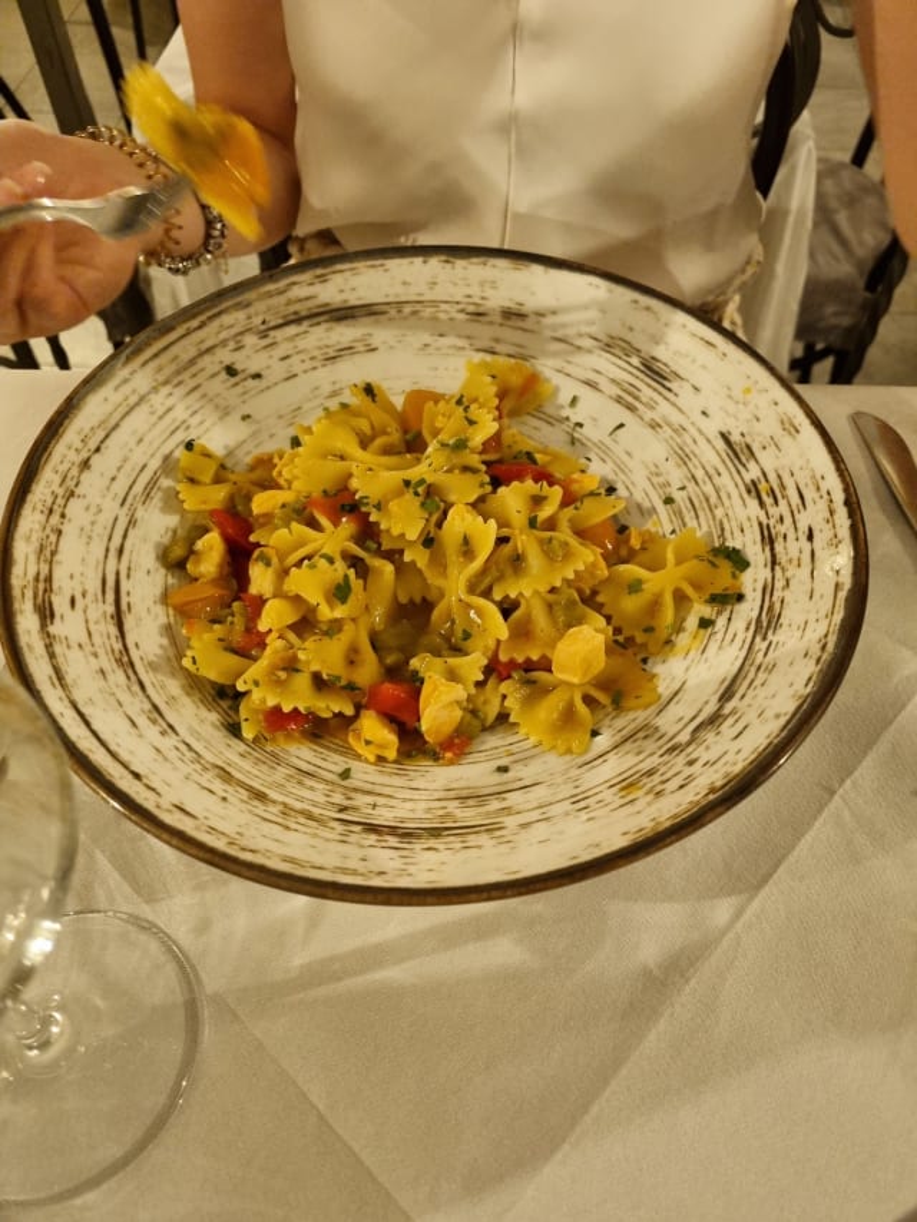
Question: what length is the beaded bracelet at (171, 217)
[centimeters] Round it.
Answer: 6cm

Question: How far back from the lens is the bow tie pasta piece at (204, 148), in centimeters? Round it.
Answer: 48cm

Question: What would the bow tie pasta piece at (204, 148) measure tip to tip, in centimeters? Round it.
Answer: 6cm

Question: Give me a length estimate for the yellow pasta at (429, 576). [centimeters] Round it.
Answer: 16cm

